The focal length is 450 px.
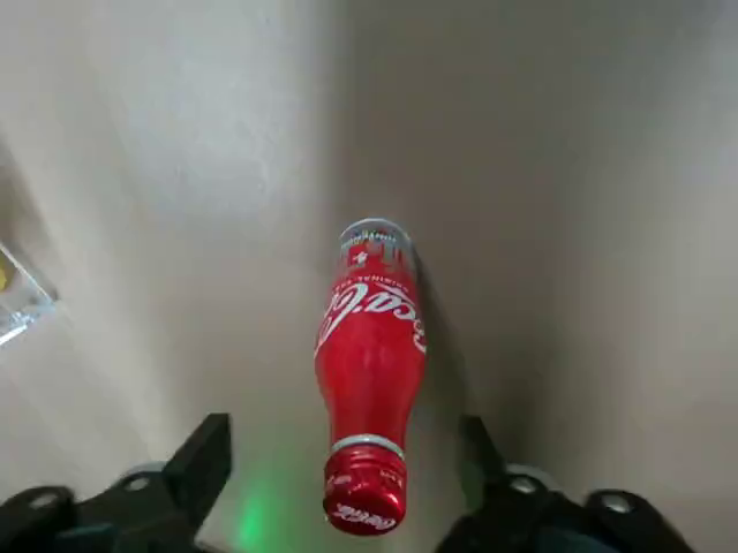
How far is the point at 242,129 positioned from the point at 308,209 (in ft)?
0.201

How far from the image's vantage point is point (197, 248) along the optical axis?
305 millimetres

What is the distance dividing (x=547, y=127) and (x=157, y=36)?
223 mm

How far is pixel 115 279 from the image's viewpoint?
0.320 metres

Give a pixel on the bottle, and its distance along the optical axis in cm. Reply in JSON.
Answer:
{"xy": [369, 358], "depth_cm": 18.6}

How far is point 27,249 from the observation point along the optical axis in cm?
31.0

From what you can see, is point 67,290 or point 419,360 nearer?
point 419,360

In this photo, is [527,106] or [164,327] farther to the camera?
[164,327]

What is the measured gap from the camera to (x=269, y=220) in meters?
0.293

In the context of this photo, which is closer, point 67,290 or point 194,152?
point 194,152

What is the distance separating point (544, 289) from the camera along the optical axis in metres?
0.313

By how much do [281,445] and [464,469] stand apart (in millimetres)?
305

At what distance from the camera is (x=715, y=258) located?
0.297 metres

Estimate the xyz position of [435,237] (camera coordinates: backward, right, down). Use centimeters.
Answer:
(-29.6, 4.2, -3.0)

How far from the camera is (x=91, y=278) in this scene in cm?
32.1

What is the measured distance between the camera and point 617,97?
0.815 feet

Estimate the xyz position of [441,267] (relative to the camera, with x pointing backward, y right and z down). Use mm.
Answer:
(-307, 48, -10)

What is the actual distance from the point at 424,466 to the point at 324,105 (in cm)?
32.2
